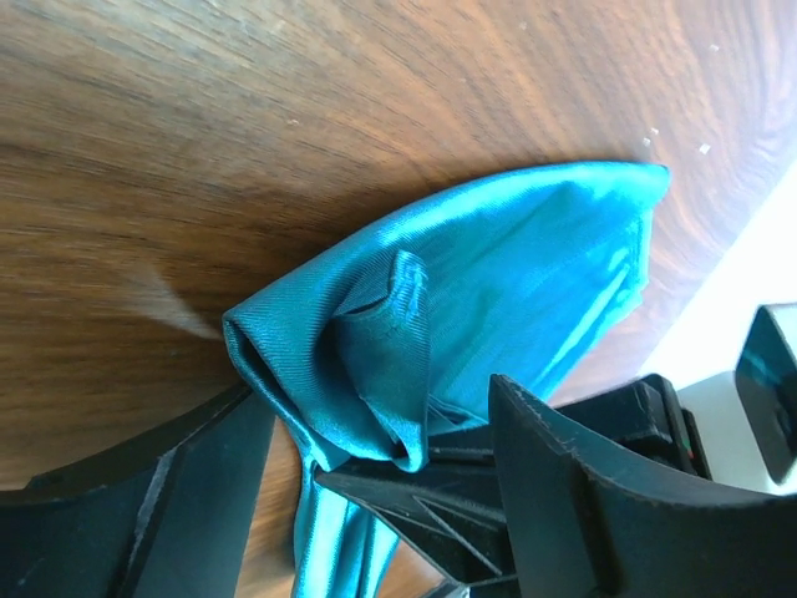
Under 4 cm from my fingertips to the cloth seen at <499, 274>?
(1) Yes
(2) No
2
